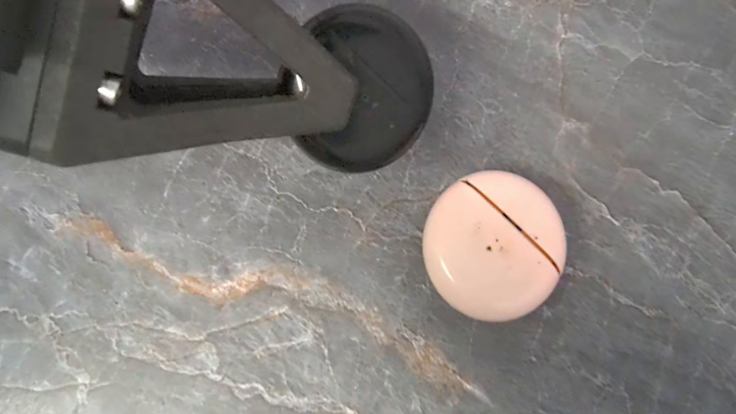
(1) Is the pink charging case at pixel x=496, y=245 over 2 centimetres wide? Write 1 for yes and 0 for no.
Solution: 1
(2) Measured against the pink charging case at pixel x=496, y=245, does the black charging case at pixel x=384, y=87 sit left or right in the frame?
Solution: Left.
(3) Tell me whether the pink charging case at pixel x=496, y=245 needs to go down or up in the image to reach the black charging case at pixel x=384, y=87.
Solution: Up.
